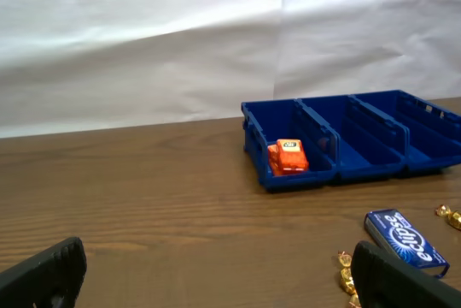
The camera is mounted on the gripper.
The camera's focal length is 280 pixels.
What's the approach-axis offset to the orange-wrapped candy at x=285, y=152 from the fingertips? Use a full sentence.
Along the tool axis, the orange-wrapped candy at x=285, y=152 sits beyond the tool tip by 0.289 meters.
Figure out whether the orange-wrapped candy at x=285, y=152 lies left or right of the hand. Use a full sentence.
Aligning the TCP with the orange-wrapped candy at x=285, y=152 requires a shift to the right.
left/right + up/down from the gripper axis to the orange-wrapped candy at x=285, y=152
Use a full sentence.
It's 0.085 meters right and 0.100 meters down in the gripper's frame.
